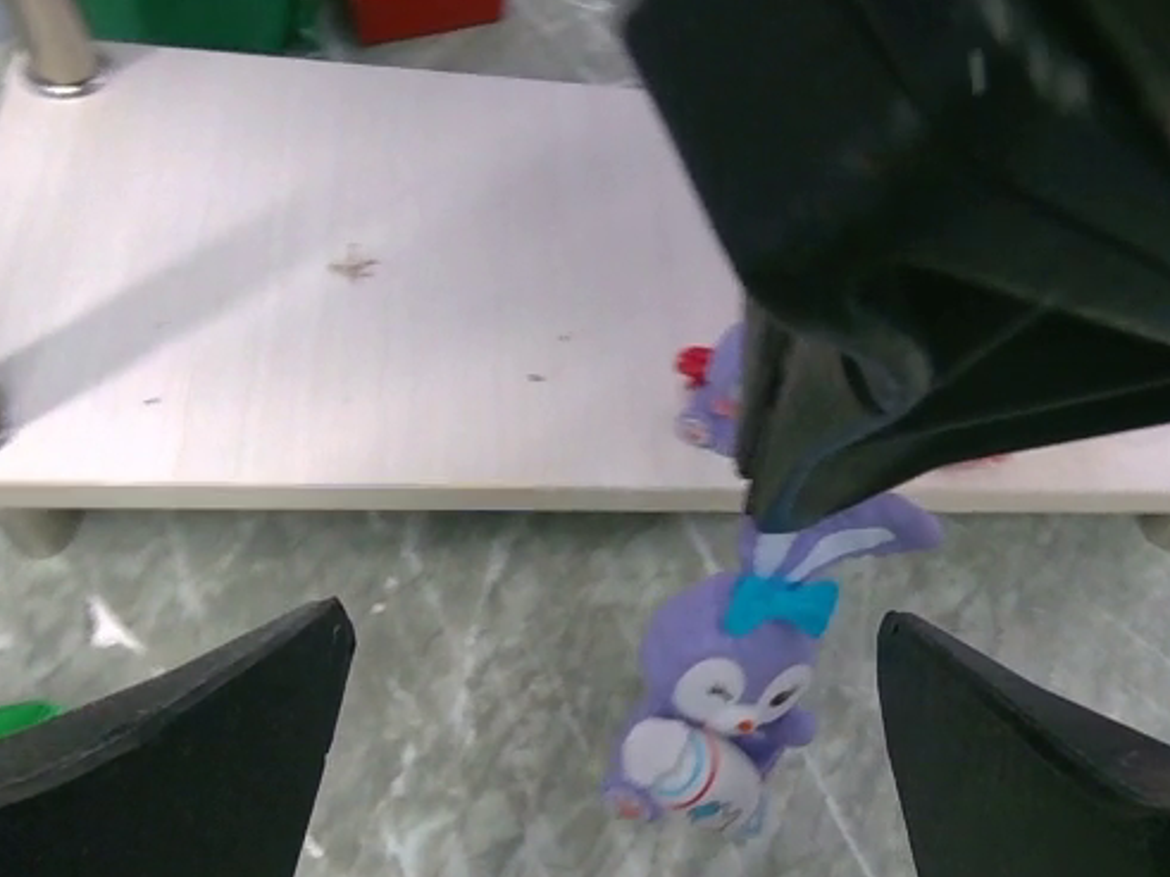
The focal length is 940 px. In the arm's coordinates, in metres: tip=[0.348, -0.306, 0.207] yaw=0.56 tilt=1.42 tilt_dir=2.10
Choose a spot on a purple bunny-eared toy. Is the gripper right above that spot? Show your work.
Purple bunny-eared toy: at (730, 647)
Where the gripper would land: (535, 861)
Gap right in the image ≈ 0.026 m
Gap up in the image ≈ 0.010 m
Image right, in the arm's axes = (cos(yaw), sin(yaw)) = (cos(0.56), sin(0.56)) = (0.847, 0.531)
Image up, in the arm's axes = (-sin(yaw), cos(yaw)) = (-0.531, 0.847)
Move = gap right × image right + gap up × image up = 0.026 × (0.847, 0.531) + 0.010 × (-0.531, 0.847) = (0.017, 0.022) m
Target = tip + move = (0.348, -0.306) + (0.017, 0.022) = (0.365, -0.284) m
Length of the move = √(0.017² + 0.022²) = 0.028 m
Lined up (within 0.02 m)? 0.028 ≥ 0.02, so no
